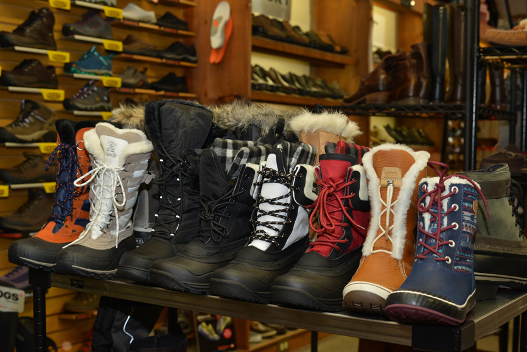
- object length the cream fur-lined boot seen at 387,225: 0.29 m.
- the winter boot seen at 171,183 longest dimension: 0.37 m.
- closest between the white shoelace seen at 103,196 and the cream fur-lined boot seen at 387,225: The cream fur-lined boot.
